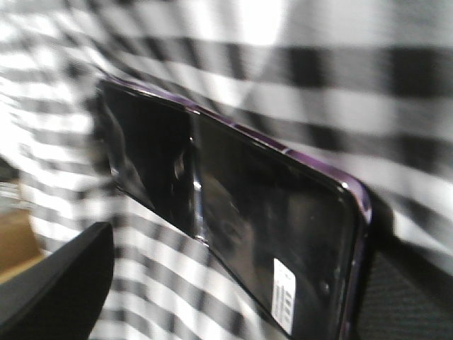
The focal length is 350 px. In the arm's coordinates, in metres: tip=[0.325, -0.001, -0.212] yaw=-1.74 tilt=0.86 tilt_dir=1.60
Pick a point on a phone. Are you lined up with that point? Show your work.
Phone: at (233, 213)
Where the gripper would land if lowered straight down: (243, 236)
Offset right in the picture ≈ -0.005 m
Offset up in the picture ≈ 0.006 m
Picture right, in the arm's axes = (cos(yaw), sin(yaw)) = (cos(-1.74), sin(-1.74)) = (-0.168, -0.986)
Picture up, in the arm's axes = (-sin(yaw), cos(yaw)) = (0.986, -0.168)
Move = offset right * picture right + offset up * picture up = -0.005 * (-0.168, -0.986) + 0.006 * (0.986, -0.168) = (0.007, 0.004) m
Goal = tip + move = (0.325, -0.001) + (0.007, 0.004) = (0.332, 0.003) m
Length of the move = sqrt(0.007^2 + 0.004^2) = 0.008 m
Lined up (within 0.02 m)? 0.008 < 0.02, so yes
